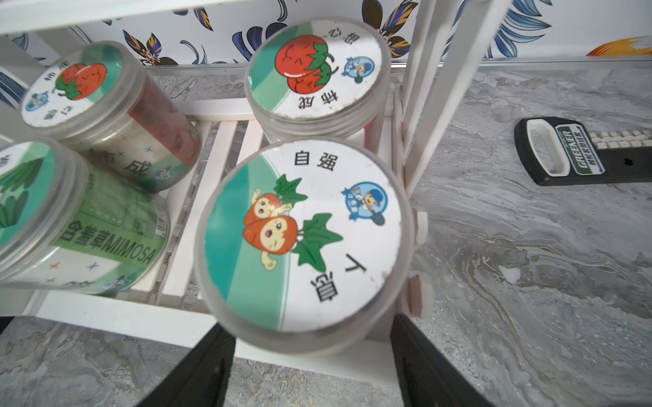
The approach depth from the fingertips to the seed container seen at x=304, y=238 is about 0.8 cm.
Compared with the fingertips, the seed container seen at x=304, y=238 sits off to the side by 0.5 cm left.
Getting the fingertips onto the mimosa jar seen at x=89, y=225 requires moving 14.2 cm left, 1.1 cm up and 5.6 cm forward.
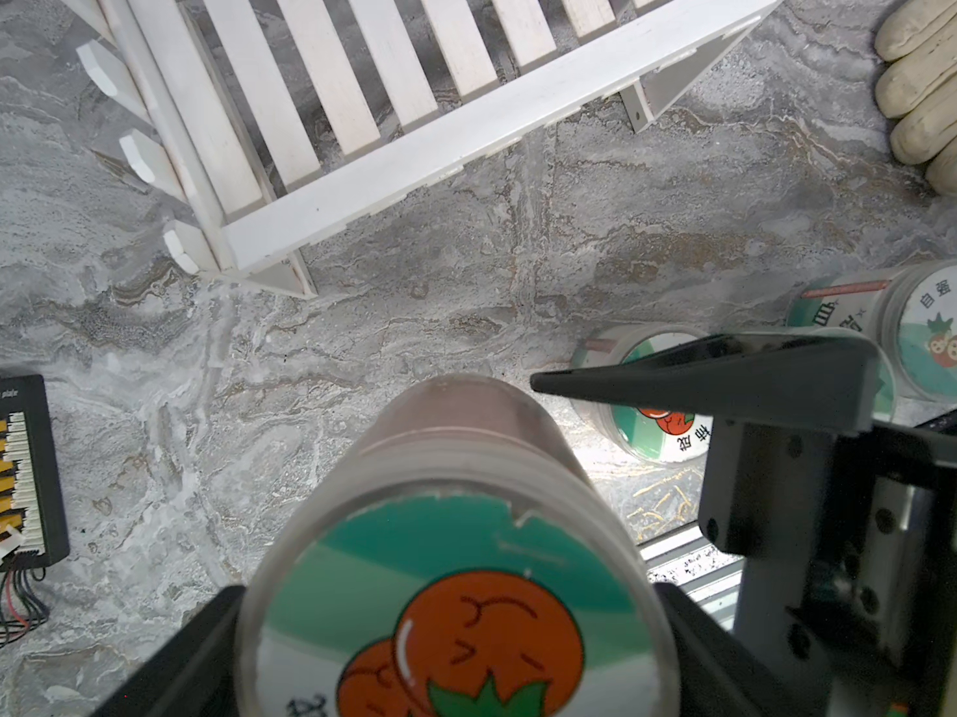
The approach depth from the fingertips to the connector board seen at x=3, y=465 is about 19.8 cm.
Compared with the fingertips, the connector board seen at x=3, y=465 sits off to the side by 33.6 cm left.
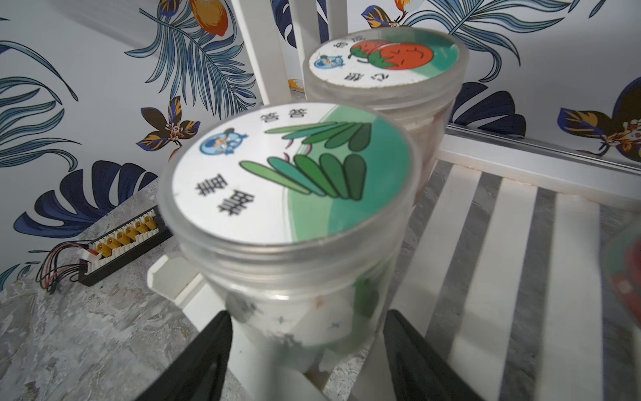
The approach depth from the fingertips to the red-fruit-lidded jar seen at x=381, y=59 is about 7.3 cm.
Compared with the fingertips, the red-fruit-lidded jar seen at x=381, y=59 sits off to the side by 3.6 cm right.
